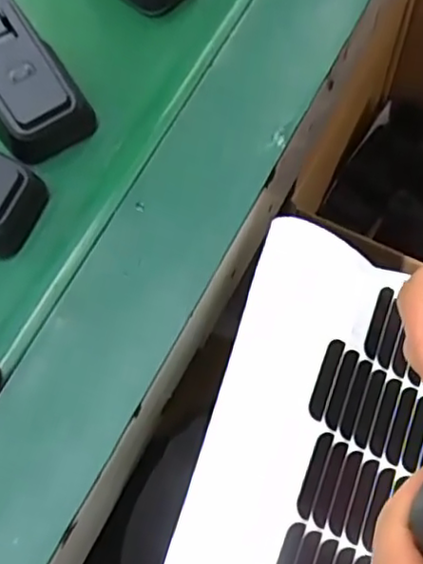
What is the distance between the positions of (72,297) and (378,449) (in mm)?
146

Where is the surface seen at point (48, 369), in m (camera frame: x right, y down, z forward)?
(-0.065, 0.037, 0.263)

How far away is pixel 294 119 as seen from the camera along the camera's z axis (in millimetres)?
308

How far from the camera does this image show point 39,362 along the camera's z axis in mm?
265

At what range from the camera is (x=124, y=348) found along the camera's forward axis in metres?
0.265

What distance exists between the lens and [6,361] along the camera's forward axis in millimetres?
274

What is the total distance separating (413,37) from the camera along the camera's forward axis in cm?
81.2

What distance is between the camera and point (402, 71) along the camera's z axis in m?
0.861

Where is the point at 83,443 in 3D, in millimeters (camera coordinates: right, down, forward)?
(-50, 65, 250)

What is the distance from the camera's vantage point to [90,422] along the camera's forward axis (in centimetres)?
25.4

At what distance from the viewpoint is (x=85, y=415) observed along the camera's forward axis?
0.255 m

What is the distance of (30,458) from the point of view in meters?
0.249

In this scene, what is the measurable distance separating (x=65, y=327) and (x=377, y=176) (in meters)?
0.740

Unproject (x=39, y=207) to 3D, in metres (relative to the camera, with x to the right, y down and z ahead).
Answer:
(-0.076, -0.031, 0.300)

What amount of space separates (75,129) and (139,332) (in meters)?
0.105
